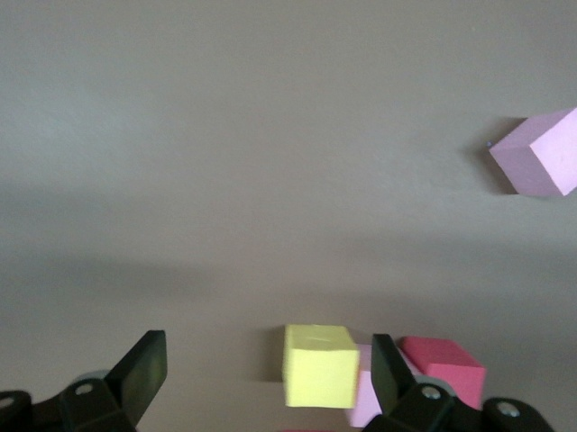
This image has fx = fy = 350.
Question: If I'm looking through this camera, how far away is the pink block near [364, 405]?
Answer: Around 338 mm

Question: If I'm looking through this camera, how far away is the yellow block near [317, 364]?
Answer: Around 327 mm

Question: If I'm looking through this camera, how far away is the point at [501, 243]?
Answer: Around 396 mm

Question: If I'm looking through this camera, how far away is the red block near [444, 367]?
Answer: Around 340 mm

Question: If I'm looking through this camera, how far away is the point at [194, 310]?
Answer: Around 373 mm

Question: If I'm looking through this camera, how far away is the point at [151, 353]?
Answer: Around 135 mm

